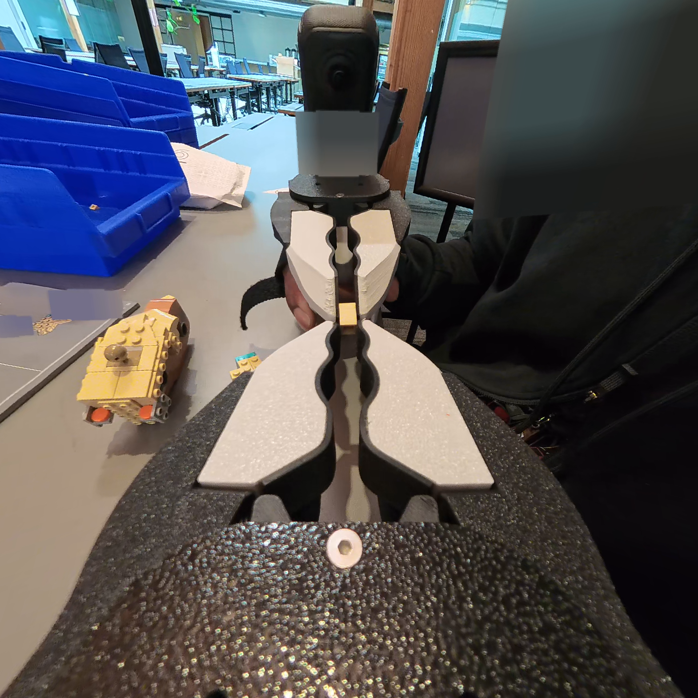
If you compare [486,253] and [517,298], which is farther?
[486,253]

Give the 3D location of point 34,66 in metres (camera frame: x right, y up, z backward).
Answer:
(-0.510, 0.458, -0.475)

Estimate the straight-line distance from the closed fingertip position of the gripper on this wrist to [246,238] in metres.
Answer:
0.340

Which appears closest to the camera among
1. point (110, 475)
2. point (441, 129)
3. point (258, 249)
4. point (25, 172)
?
point (110, 475)

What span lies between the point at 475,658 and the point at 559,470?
219 mm

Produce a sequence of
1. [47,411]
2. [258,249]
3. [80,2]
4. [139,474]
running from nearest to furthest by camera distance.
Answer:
1. [139,474]
2. [47,411]
3. [258,249]
4. [80,2]

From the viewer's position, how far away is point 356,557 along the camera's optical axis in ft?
0.161

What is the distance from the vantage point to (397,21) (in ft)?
3.950

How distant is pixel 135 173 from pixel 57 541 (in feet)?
1.501

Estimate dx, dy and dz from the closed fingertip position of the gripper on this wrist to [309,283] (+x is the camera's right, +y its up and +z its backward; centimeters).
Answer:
(-1.9, 2.3, -0.8)

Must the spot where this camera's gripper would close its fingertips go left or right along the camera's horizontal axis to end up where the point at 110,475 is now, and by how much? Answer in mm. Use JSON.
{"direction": "left", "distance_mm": 136}

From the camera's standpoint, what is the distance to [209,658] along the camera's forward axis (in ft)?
0.125

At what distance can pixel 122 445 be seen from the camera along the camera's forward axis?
182 mm

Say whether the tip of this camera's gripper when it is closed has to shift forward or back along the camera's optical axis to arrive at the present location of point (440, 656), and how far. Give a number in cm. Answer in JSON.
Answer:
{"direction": "back", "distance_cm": 10.4}

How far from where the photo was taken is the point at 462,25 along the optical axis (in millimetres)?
3949

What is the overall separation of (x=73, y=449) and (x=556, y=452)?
12.66 inches

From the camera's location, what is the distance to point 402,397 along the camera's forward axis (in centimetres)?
8.5

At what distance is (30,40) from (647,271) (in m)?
7.484

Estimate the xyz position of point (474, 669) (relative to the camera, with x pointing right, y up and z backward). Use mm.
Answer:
(16, -41, -38)

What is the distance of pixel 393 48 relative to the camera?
1.252 meters

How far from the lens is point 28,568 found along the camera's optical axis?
0.135 meters

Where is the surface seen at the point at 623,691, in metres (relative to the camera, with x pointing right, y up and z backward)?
(0.034, -0.042, -0.036)

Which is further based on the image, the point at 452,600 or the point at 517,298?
the point at 517,298

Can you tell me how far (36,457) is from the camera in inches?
6.74

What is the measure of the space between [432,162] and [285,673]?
3.169 feet

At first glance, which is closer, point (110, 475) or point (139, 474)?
point (139, 474)

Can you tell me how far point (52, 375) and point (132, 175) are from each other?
13.29 inches
